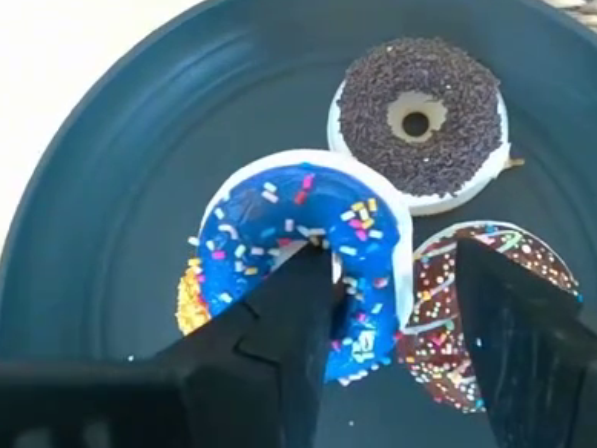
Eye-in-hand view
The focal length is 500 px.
The alignment correction needed for the chocolate sprinkled donut seen at (439, 345) in the gripper's own frame is 11 mm right and 25 mm down.
Depth aside, aligning with the dark chocolate donut seen at (418, 117) needs a move of 7 mm right and 25 mm up.
The along-axis distance from the fingertips to the black plate seen at (106, 186) works out to 43 mm.
The blue sprinkled donut seen at (376, 255) is located 18 mm from the end effector's fingertips.
In camera coordinates, the chocolate sprinkled donut seen at (439, 345) has a depth of 122 mm.
